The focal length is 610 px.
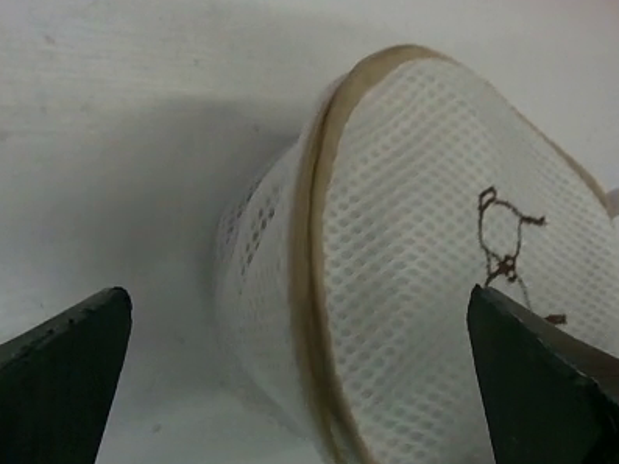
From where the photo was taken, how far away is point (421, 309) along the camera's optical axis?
0.186 metres

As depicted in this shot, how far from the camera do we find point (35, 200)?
9.50 inches

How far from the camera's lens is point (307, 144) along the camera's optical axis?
0.181 m

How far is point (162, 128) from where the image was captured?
0.271m

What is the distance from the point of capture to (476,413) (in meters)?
0.192

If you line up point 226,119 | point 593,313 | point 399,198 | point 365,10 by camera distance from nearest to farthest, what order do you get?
1. point 399,198
2. point 593,313
3. point 226,119
4. point 365,10

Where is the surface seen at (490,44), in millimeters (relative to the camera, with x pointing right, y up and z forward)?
(126, 131, 410)

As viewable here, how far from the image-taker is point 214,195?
289 mm

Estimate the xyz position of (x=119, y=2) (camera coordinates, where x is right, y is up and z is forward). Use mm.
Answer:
(-80, 97, 254)

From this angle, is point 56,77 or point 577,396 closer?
point 577,396

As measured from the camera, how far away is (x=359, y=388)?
0.175 meters

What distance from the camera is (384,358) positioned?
0.179 m

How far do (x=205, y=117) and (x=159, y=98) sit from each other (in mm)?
23

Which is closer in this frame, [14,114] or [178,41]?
[14,114]

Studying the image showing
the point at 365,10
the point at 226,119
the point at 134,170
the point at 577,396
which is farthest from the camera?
the point at 365,10

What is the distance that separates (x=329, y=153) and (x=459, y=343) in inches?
2.87

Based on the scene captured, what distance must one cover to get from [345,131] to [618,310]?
13.8 centimetres

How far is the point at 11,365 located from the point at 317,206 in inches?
3.73

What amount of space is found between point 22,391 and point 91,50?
187 millimetres

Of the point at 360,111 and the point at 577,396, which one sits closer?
the point at 577,396

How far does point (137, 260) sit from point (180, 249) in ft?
0.066

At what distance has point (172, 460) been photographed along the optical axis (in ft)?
0.943

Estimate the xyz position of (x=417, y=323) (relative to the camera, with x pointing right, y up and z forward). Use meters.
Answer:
(0.033, -0.027, 0.184)
